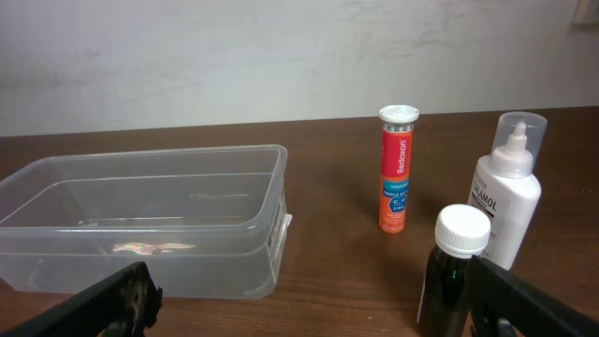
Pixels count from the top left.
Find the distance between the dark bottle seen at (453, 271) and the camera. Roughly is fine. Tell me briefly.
Estimated at 19 cm.
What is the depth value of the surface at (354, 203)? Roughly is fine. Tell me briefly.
39 cm, roughly.
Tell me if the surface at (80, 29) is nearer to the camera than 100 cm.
Yes.
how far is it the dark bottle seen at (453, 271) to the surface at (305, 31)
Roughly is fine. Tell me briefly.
About 48 cm, straight-line.
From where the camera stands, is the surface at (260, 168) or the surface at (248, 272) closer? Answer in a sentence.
It's the surface at (248, 272).
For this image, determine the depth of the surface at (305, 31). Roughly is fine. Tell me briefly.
Maybe 54 cm.
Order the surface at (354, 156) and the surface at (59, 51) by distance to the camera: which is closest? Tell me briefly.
The surface at (354, 156), it seems.
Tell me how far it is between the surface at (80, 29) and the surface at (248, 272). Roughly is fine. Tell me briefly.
Just about 63 cm.
